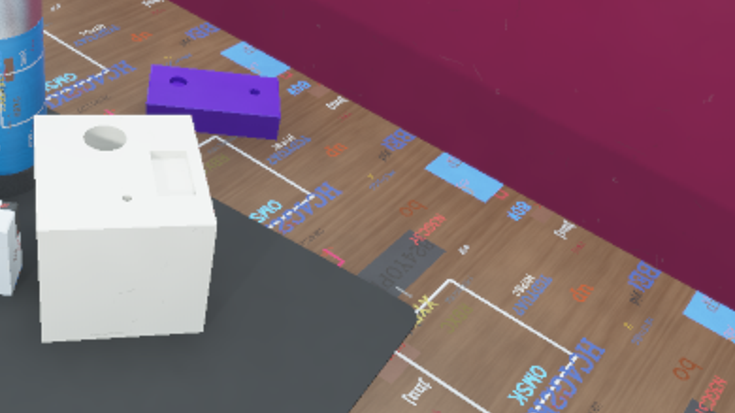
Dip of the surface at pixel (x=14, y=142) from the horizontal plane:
90°
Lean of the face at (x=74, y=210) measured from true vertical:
90°
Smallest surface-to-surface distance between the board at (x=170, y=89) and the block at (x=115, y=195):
82 millimetres
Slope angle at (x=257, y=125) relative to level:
89°
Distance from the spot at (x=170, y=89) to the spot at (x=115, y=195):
171 millimetres
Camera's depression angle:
38°
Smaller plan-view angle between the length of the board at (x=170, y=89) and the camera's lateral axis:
6°
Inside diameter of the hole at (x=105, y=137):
19 millimetres
